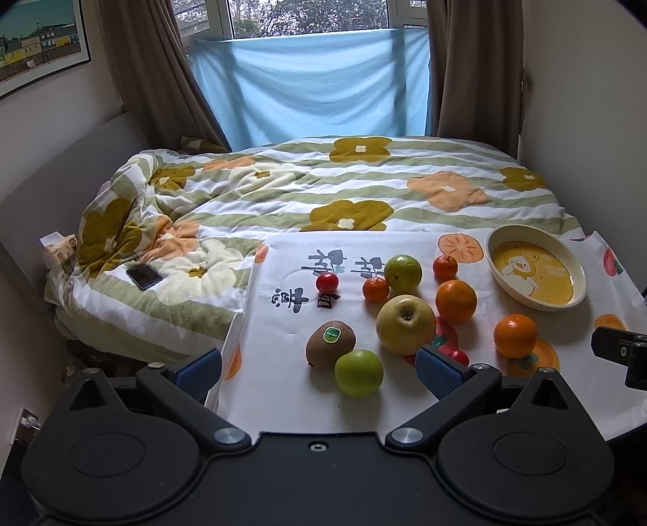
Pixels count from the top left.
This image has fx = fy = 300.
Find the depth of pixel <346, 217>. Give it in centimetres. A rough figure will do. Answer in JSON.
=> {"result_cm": 89}
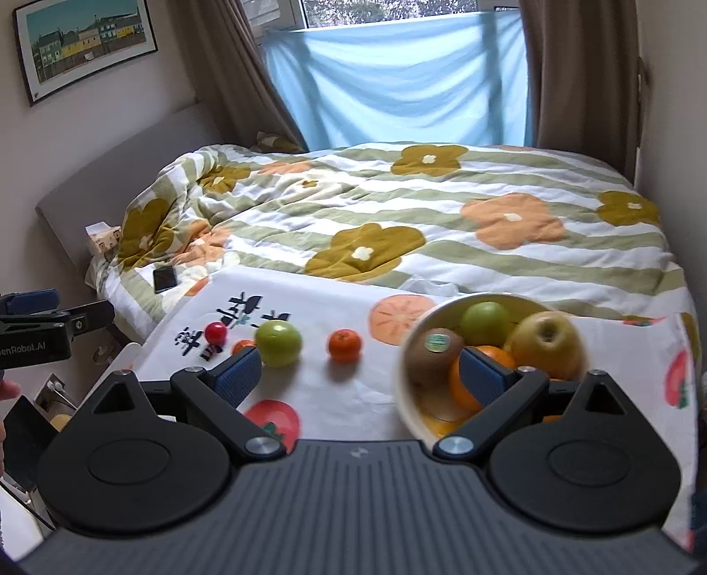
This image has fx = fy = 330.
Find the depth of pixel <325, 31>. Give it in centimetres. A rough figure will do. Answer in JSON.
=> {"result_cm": 130}
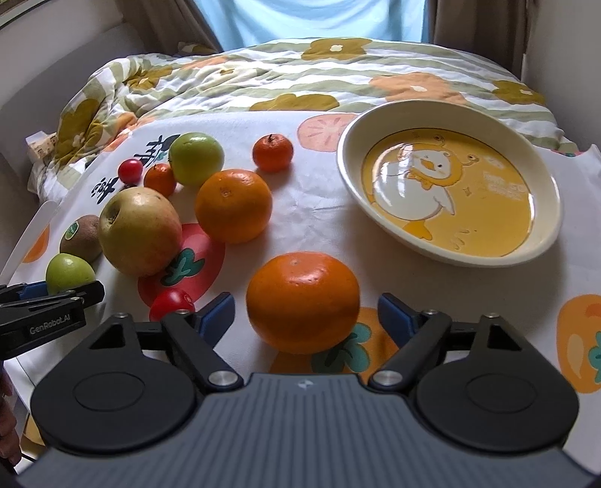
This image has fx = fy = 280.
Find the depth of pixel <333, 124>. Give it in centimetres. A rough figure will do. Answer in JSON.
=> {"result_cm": 30}
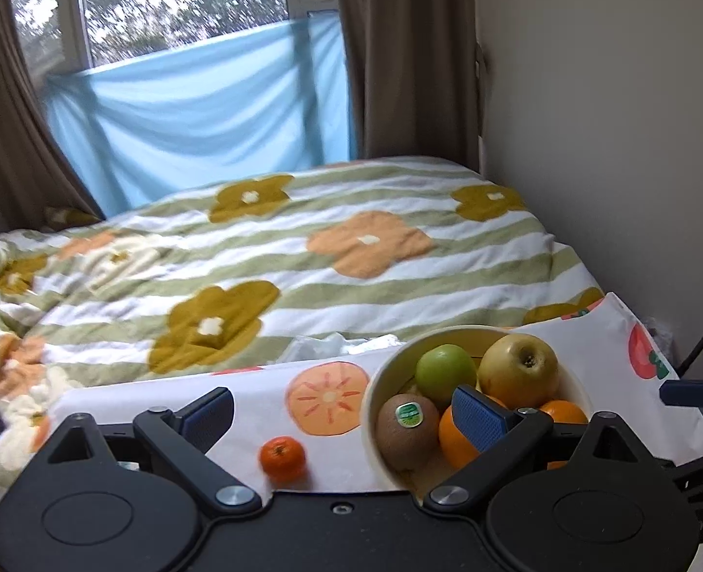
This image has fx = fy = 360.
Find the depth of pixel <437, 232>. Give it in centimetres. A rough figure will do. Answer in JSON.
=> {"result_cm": 88}
